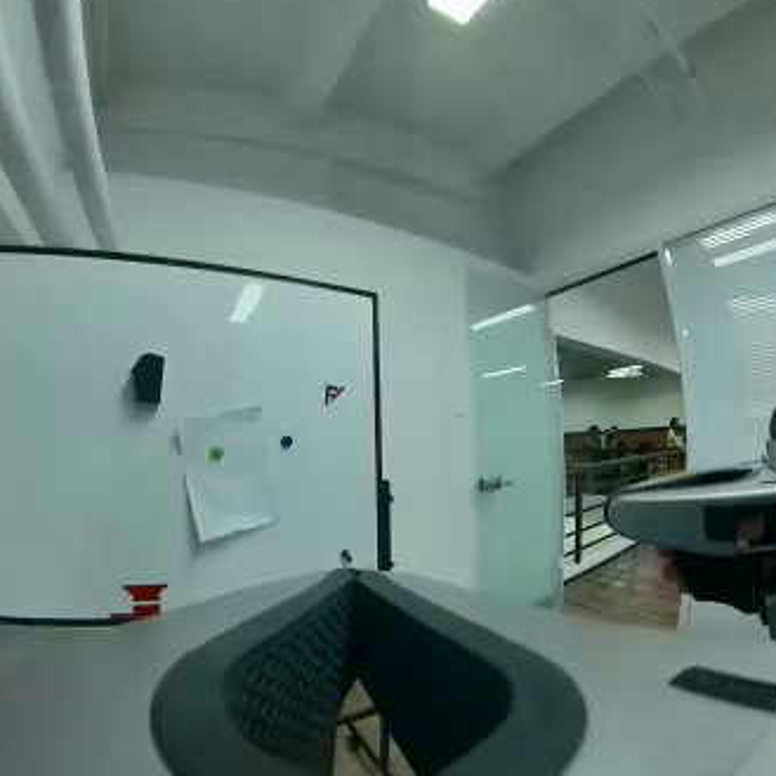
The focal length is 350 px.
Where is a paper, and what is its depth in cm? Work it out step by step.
Pixel: (232, 496)
Endpoints: (217, 415), (237, 532)
Size in the image = √((237 - 217)² + (532 - 415)²) = 119 px
True size ≈ 29.6 cm
Distance = focal length × true size / size in the image = 350 × 29.6 / 119 = 87.1 cm
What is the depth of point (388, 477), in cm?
179.9
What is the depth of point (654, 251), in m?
1.843
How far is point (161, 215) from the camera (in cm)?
151.9
